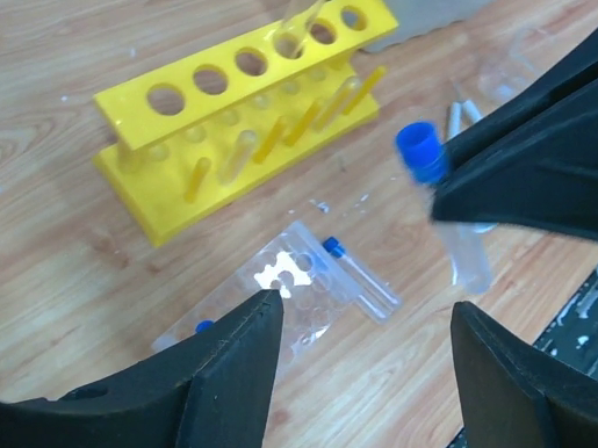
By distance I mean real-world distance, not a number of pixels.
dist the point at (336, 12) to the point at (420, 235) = 203 mm
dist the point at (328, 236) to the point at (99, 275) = 174 mm
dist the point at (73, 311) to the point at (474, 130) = 295 mm
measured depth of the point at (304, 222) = 422 mm
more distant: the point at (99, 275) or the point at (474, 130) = The point at (99, 275)
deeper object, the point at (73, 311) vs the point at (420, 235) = The point at (420, 235)
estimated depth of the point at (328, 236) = 424 mm
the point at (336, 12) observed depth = 375 mm
